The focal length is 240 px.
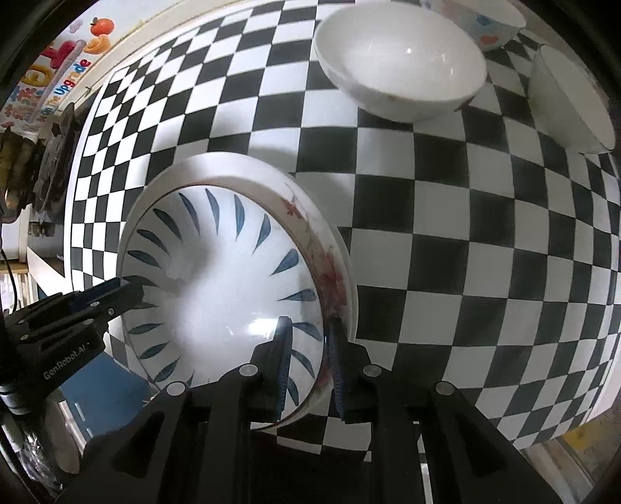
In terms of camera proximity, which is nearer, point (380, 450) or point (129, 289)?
point (380, 450)

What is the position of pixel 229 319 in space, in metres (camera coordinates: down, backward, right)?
(0.043, -0.171, -0.061)

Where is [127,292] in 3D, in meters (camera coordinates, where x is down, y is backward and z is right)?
(0.022, -0.141, -0.138)

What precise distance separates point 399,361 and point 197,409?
0.147m

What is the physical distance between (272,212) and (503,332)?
0.643ft

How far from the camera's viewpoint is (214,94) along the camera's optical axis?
0.607 feet

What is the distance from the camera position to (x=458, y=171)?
144mm

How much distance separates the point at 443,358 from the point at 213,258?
0.191 metres

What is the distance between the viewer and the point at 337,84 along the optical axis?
0.120m

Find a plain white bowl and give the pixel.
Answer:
[399,65]

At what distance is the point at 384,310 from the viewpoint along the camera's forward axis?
162 millimetres

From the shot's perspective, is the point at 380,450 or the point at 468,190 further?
the point at 468,190

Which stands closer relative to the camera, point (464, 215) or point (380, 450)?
point (380, 450)

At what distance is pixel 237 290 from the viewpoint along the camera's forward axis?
16.6 cm

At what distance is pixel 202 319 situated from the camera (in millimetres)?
178

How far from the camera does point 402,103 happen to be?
0.339 ft

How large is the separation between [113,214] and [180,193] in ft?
0.596

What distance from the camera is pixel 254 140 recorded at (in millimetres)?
177
